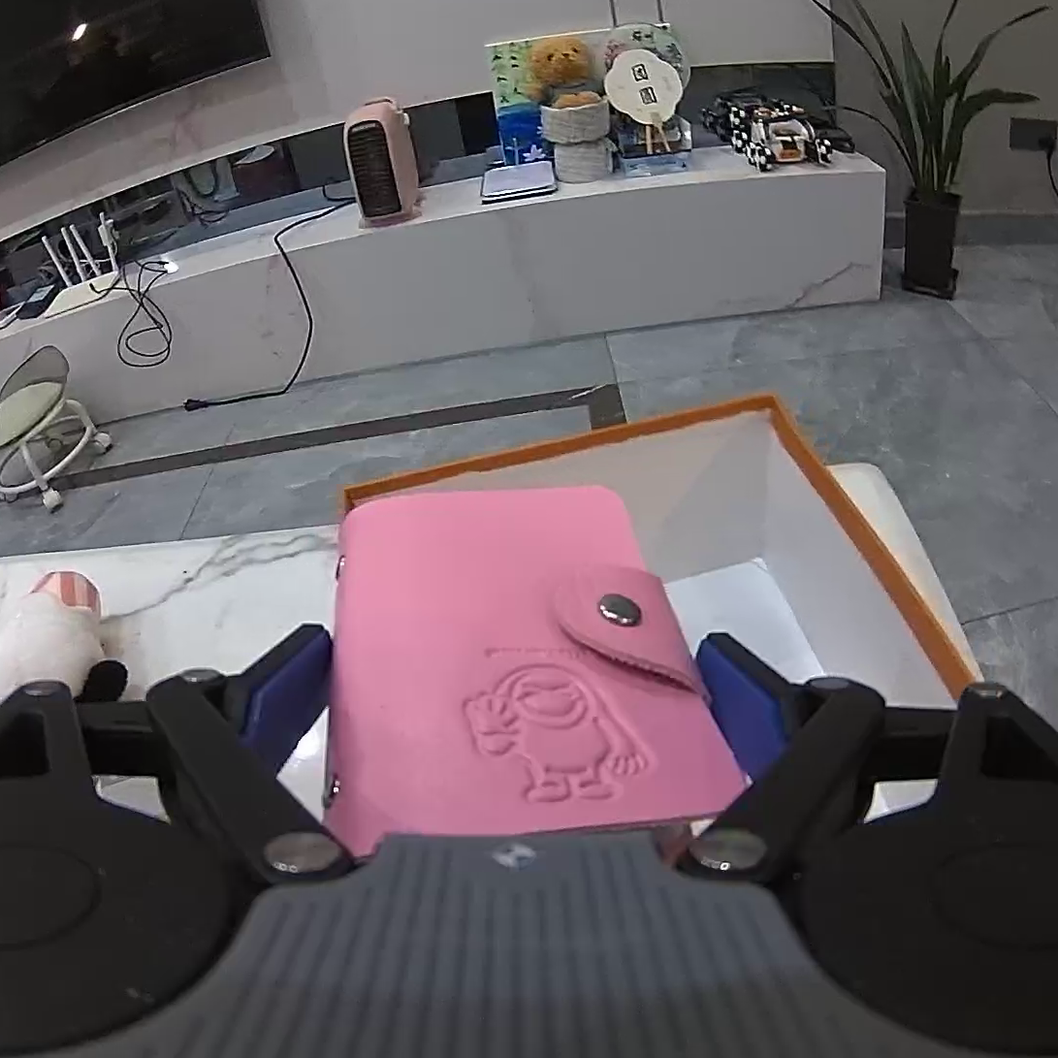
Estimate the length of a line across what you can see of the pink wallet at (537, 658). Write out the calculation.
Physical size ≈ 6.6 cm
Endpoints: (332, 680), (684, 643)
Apparent size = √((684 - 332)² + (680 - 643)²) = 354 px
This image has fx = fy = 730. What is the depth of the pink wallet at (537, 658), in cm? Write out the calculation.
Distance = focal length × physical size / apparent size = 730 × 6.6 / 354 = 13.6 cm
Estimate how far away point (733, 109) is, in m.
1.389
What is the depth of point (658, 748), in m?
0.116
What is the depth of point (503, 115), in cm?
141.2
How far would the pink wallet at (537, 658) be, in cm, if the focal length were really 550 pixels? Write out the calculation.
Distance = focal length × physical size / apparent size = 550 × 6.6 / 354 = 10.3 cm
